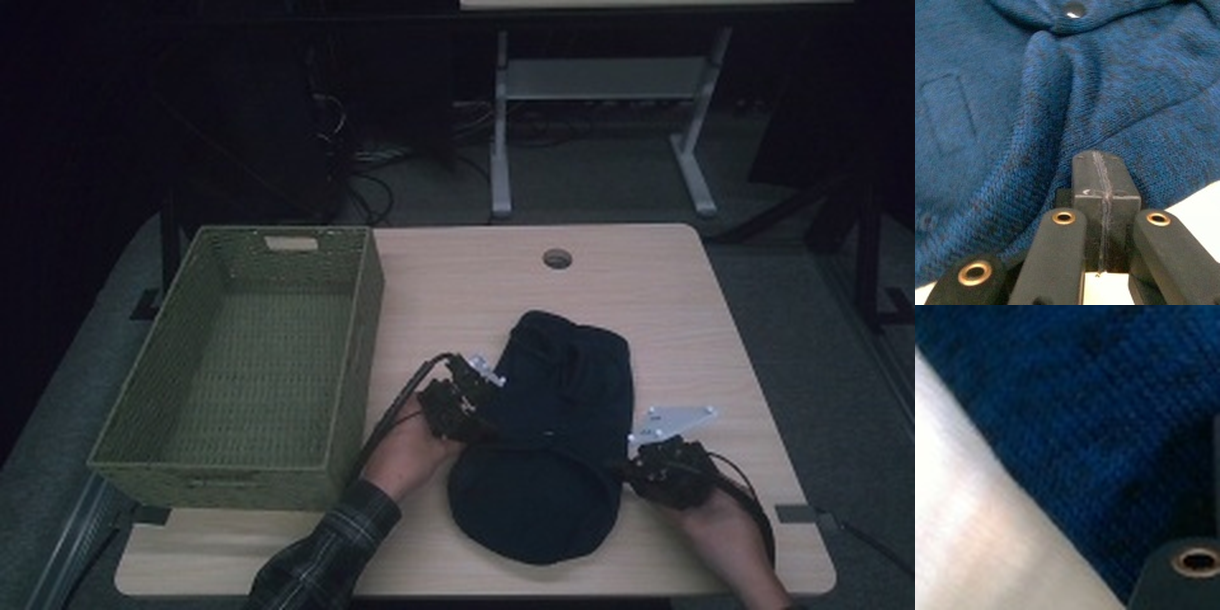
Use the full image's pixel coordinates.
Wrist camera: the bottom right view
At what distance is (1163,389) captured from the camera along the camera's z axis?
0.096 metres

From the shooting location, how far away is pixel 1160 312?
99mm

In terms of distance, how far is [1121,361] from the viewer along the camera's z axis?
99 millimetres

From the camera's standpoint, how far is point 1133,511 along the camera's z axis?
0.316 ft

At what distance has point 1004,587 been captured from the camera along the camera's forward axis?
0.126m

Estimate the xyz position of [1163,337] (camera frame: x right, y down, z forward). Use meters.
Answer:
(0.014, -0.018, 0.098)

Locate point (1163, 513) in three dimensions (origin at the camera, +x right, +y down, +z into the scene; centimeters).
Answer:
(1.4, 0.8, 9.6)

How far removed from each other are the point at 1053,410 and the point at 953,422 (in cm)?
2.3

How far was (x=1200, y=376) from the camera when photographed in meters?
0.096

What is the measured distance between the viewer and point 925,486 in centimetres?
13.0

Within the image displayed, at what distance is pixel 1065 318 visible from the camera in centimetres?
10.3

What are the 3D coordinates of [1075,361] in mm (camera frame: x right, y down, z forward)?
(2, -14, 101)

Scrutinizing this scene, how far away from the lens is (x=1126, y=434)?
0.097 meters

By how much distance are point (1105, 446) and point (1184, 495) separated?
1.4 centimetres
